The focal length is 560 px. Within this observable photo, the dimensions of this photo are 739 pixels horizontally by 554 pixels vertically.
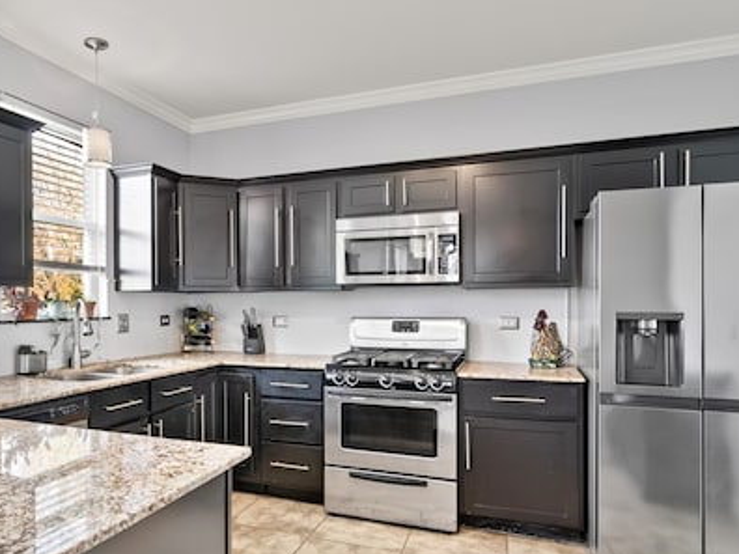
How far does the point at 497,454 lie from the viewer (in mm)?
3331

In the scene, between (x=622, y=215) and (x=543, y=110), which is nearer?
(x=622, y=215)

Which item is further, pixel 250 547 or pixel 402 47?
pixel 402 47

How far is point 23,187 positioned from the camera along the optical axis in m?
2.58

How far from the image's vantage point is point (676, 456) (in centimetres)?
282

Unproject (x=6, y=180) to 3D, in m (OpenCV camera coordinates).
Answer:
(-1.73, -0.47, 2.47)

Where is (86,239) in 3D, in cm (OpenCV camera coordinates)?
(-189, -25, 353)

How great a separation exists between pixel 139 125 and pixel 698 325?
12.0ft

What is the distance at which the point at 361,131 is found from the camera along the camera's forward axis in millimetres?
4373

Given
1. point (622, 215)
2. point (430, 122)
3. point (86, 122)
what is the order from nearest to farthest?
point (622, 215) → point (86, 122) → point (430, 122)

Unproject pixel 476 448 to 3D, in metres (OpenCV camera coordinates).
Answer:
(0.60, 1.01, 3.35)

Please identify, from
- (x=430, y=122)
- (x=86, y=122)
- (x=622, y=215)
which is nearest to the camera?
(x=622, y=215)

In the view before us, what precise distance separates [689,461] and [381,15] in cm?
269

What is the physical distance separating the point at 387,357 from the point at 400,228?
0.86 metres

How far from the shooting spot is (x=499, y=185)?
12.2 ft

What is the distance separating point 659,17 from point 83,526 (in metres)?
3.73

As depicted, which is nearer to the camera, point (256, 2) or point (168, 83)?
point (256, 2)

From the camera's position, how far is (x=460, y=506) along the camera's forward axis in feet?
11.0

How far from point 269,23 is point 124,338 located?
2260 millimetres

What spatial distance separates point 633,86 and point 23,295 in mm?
3962

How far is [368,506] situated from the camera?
11.2 feet

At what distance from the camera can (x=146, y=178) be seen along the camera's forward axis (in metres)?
3.72

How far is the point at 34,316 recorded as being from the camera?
9.79ft
